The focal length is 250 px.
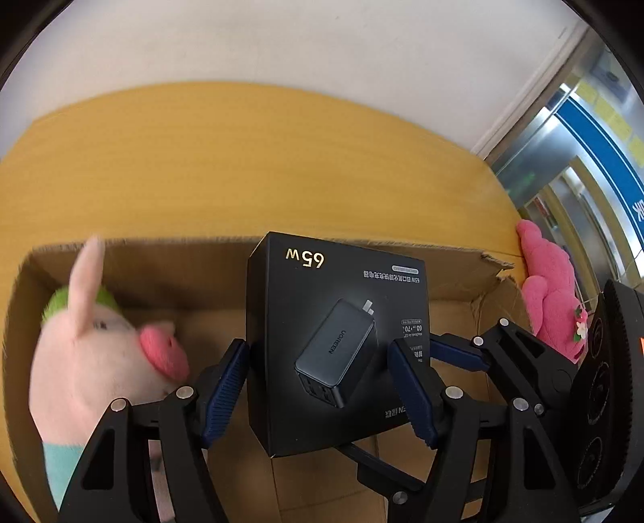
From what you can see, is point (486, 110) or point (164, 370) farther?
point (486, 110)

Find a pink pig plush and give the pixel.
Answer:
(101, 362)

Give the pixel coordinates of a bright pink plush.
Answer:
(552, 290)

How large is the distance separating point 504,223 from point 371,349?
55.6cm

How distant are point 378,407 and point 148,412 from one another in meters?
0.10

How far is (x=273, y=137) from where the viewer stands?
0.31 metres

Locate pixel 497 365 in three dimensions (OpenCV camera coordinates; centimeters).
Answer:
(10.3, 5.1, 10.8)

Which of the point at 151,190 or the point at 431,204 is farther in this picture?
the point at 431,204

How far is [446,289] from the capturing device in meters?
0.23

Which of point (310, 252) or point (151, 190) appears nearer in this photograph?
point (310, 252)

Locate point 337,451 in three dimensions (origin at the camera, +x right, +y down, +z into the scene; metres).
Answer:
(0.015, 0.139, 0.161)

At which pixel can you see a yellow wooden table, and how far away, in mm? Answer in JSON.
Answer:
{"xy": [242, 161], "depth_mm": 270}

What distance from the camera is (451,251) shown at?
0.591 ft

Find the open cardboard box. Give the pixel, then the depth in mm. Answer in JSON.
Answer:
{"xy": [161, 258], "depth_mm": 130}

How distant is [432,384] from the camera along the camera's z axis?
8.0cm

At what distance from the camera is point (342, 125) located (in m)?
0.38

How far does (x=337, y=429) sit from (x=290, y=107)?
466 mm

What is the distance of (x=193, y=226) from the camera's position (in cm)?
21.4

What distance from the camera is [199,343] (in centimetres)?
16.8

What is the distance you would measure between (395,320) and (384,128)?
0.47 metres

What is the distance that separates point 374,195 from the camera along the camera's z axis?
1.029 feet

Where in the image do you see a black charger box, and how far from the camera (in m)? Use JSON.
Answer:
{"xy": [334, 342], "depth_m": 0.098}
